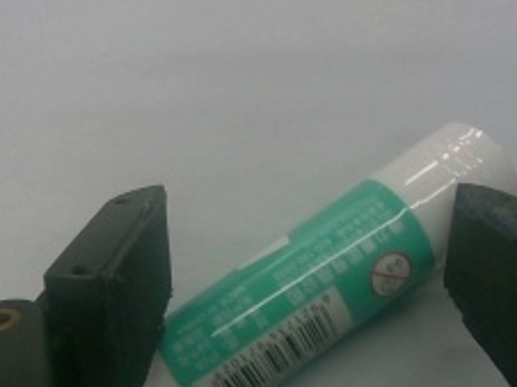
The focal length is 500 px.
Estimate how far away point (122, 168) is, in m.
0.140
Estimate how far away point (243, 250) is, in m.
0.129
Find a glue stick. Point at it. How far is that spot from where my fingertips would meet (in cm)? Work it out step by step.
Where the fingertips would meet: pixel (313, 253), depth ≈ 11.2 cm
Glue stick: pixel (325, 275), depth ≈ 10.6 cm
Forward = object depth - fingertip depth = 10.6 - 11.2 = -0.6 cm
Right of the fingertips ≈ 0.2 cm
Down from the fingertips ≈ 0.5 cm
Straight-line distance = √(forward² + right² + down²) = √((-0.6)² + 0.2² + 0.5²) = 0.8 cm
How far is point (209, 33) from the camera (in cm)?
15.9
